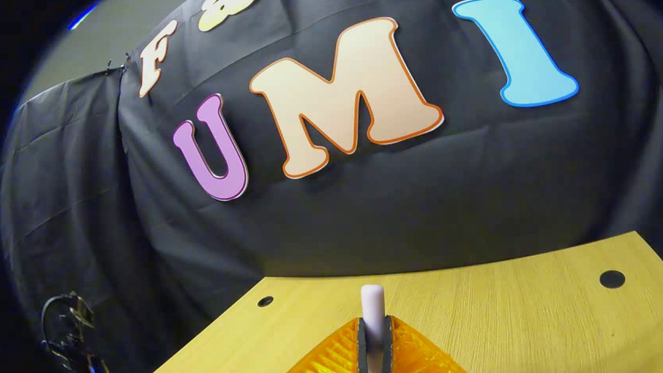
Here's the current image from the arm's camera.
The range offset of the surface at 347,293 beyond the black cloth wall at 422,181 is nine centimetres.
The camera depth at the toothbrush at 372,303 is thirteen centimetres.
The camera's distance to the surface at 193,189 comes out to sixty-three centimetres.
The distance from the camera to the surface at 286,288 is sixty-seven centimetres.
